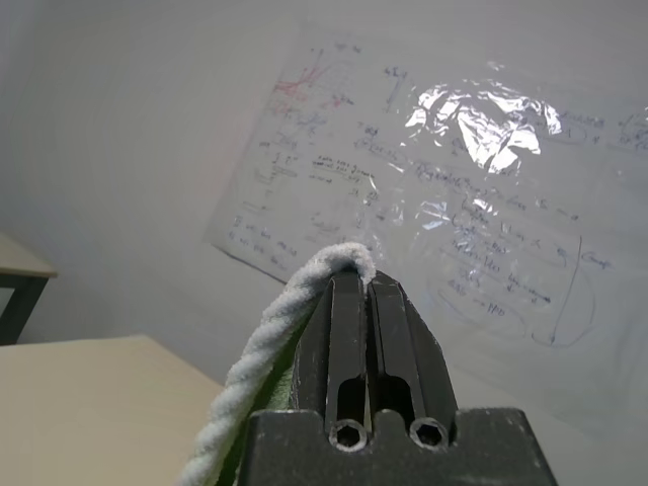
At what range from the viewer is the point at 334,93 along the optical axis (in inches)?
54.02

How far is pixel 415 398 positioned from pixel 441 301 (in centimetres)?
115.6

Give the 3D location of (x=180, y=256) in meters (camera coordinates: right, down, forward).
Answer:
(-0.493, 0.050, 1.422)

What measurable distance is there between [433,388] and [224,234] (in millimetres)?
1359

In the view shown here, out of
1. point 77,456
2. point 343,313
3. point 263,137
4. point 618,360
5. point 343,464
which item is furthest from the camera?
point 263,137

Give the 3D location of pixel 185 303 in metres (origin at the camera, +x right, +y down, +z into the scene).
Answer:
(-0.463, 0.211, 1.388)

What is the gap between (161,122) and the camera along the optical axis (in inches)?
60.46

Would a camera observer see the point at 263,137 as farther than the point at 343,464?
Yes

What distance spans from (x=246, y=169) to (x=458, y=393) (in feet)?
3.225

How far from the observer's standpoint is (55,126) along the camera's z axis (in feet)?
5.496

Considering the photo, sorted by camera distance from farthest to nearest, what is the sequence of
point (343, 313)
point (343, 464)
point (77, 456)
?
point (77, 456), point (343, 313), point (343, 464)

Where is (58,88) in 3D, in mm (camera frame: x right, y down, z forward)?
(-1125, -664, 1702)

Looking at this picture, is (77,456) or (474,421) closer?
(474,421)

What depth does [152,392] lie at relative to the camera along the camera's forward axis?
73.8 cm

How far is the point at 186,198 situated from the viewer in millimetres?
1453

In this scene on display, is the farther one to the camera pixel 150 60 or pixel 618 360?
pixel 150 60

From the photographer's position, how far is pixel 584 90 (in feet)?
3.793

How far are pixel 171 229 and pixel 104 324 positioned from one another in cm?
43.3

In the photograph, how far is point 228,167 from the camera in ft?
4.690

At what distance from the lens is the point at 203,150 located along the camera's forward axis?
146.8 cm

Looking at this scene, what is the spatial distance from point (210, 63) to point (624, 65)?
1.363m

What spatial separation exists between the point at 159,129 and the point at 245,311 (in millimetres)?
789

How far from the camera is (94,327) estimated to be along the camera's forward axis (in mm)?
1470
